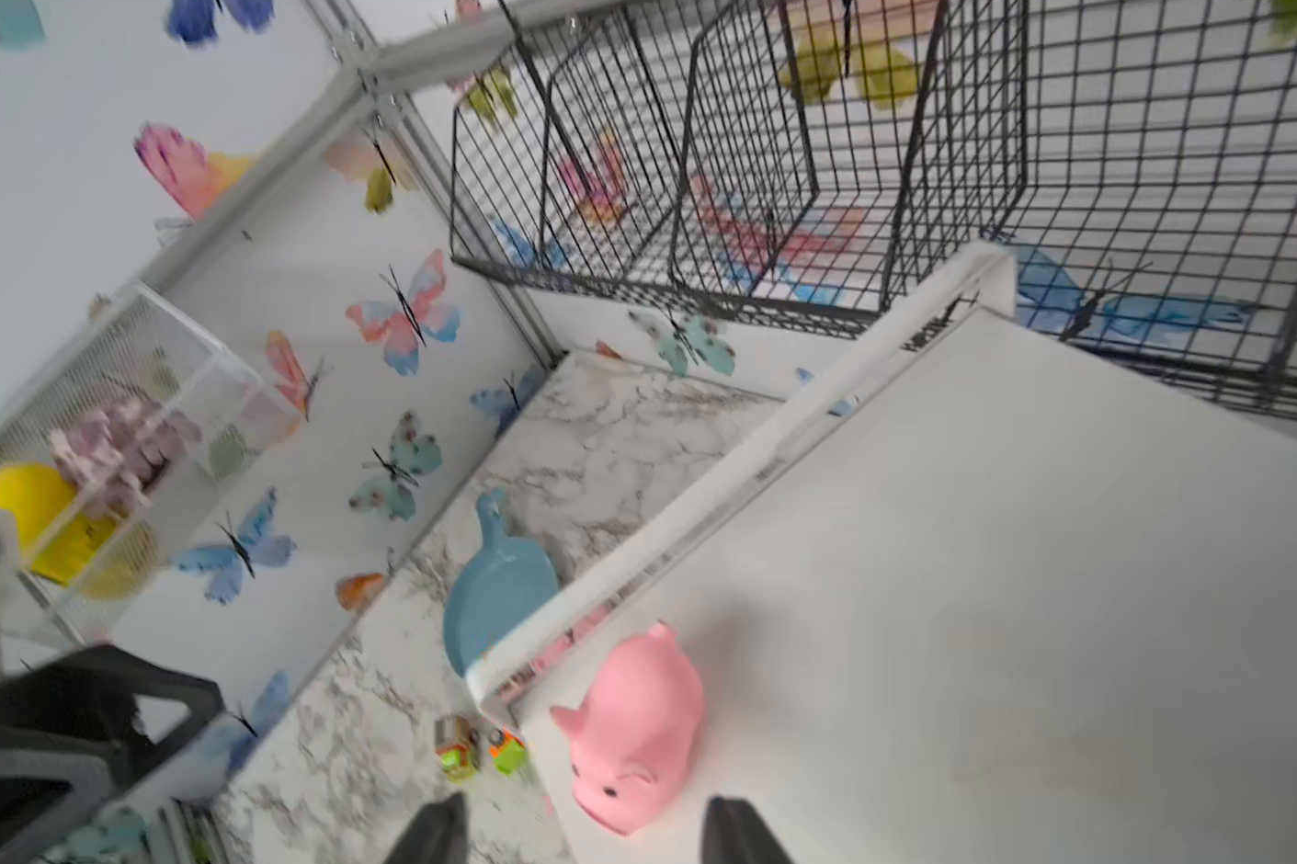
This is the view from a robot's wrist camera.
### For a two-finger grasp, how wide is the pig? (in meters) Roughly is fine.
0.04 meters

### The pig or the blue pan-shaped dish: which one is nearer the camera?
the pig

